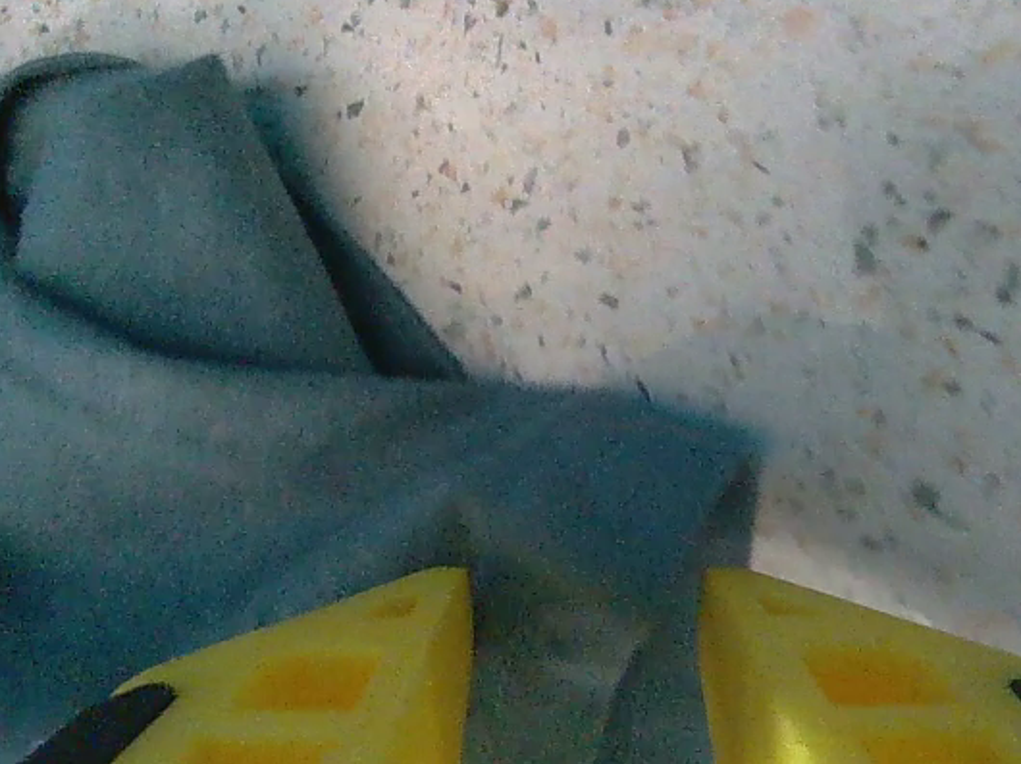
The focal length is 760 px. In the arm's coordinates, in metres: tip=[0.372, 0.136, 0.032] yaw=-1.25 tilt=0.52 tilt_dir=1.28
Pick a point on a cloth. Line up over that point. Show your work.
Cloth: at (571, 624)
Going straight down, the gripper lands at: (584, 605)
Gap right in the image ≈ -0.001 m
Gap up in the image ≈ -0.002 m
Image right, in the arm's axes = (cos(yaw), sin(yaw)) = (cos(-1.25), sin(-1.25)) = (0.315, -0.949)
Image up, in the arm's axes = (-sin(yaw), cos(yaw)) = (0.949, 0.315)
Move = gap right * image right + gap up * image up = -0.001 * (0.315, -0.949) + (-0.002) * (0.949, 0.315) = (-0.002, 0.000) m
Goal = tip + move = (0.372, 0.136) + (-0.002, 0.000) = (0.370, 0.136) m
Length of the move = sqrt((-0.002)^2 + 0.000^2) = 0.002 m
Lined up already (within 0.02 m)? 0.002 < 0.02, so yes
